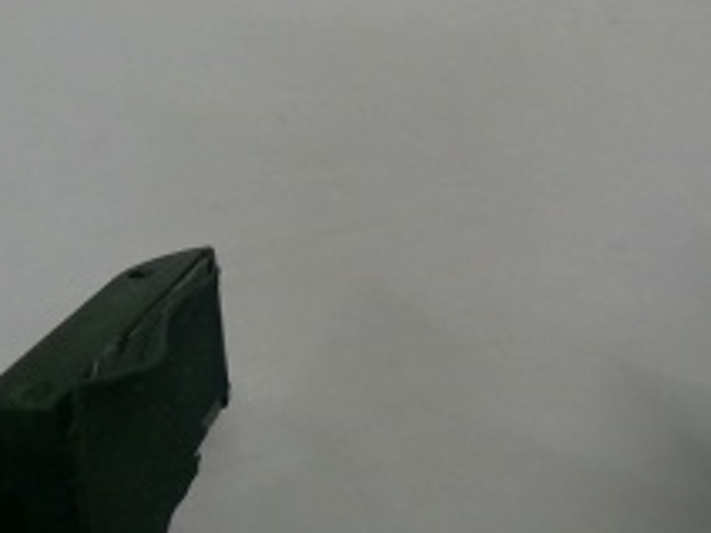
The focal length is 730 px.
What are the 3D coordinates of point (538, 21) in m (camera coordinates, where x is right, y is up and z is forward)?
(0.040, 0.054, 0.156)

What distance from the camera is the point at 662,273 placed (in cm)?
12.9

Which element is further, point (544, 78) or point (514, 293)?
point (544, 78)

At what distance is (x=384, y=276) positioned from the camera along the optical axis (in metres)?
0.130

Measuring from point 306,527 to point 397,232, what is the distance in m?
0.052

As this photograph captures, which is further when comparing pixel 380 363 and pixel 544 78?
pixel 544 78

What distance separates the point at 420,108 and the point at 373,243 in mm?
32

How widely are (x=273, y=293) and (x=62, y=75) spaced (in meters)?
0.064

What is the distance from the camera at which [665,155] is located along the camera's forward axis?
14.0 centimetres

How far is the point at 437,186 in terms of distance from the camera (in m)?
0.138

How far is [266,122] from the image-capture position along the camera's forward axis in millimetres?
145

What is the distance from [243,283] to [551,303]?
0.054 meters

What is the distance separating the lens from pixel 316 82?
14.9cm

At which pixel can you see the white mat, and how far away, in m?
(501, 45), 0.153 m

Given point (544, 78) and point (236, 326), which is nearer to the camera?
point (236, 326)

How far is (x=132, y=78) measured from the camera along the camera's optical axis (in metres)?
0.150

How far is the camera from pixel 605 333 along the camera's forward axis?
0.408 ft

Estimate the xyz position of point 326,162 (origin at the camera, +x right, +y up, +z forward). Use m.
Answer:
(-0.005, 0.020, 0.140)
